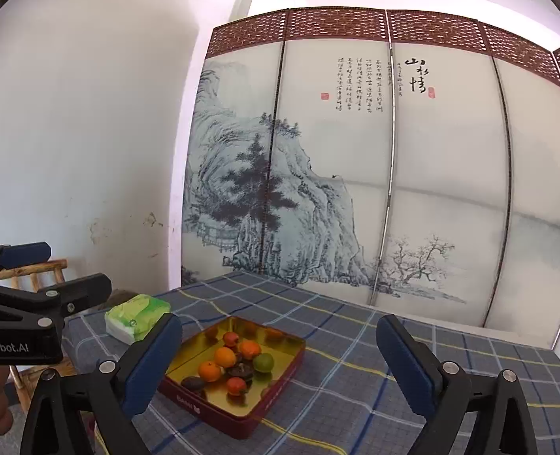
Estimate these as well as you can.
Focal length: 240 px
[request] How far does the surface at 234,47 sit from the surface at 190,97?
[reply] 372 mm
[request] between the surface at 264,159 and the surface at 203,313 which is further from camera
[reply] The surface at 264,159
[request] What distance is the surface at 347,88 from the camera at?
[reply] 871 mm
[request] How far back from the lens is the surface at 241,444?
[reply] 213 mm
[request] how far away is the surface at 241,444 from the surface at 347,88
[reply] 1130 mm
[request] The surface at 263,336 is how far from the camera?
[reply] 465 mm
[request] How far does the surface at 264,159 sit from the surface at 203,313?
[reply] 695 mm
